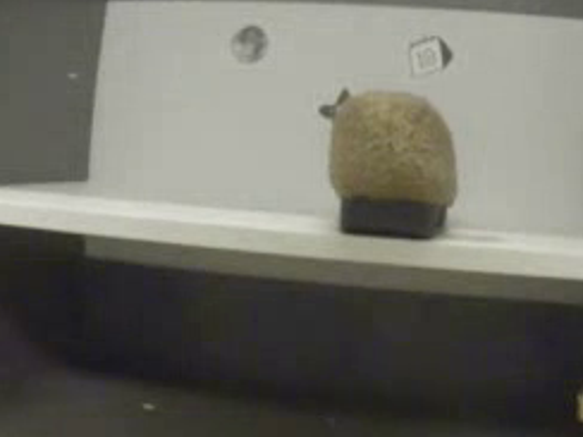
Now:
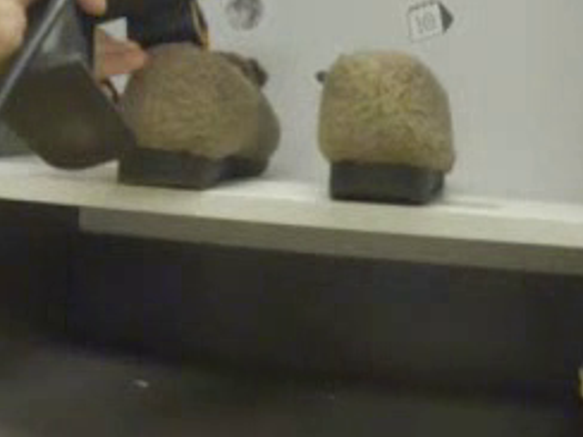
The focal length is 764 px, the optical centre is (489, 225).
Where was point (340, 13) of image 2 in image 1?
[343, 48]
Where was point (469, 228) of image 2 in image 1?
[471, 260]
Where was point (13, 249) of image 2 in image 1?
[22, 275]
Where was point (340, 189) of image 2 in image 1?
[349, 224]
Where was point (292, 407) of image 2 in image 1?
[297, 430]
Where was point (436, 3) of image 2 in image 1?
[437, 39]
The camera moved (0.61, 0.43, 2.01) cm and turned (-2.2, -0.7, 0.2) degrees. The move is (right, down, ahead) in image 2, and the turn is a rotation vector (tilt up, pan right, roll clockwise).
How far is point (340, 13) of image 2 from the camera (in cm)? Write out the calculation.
Match in image 1: (343, 48)
Lens distortion: too large to triangulate
Estimated depth ≈ 63.0 cm
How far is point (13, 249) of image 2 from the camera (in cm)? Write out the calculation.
Match in image 1: (22, 275)
Lens distortion: too large to triangulate
Estimated depth ≈ 52.3 cm
